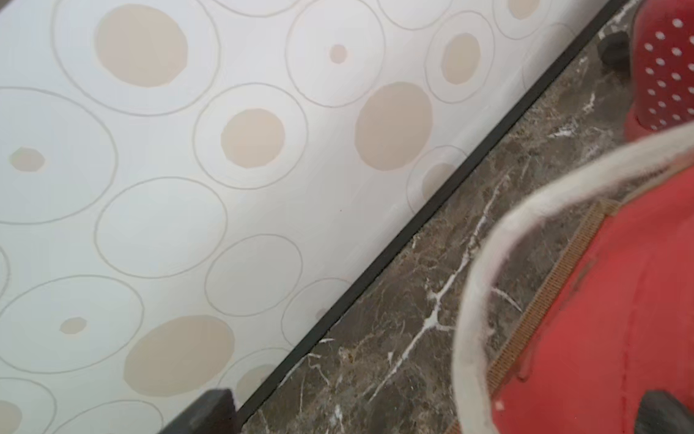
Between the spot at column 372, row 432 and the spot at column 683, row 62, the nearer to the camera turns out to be the spot at column 683, row 62.
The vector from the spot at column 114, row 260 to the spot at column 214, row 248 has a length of 8 cm.
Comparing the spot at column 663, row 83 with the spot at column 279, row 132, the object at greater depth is the spot at column 279, row 132.
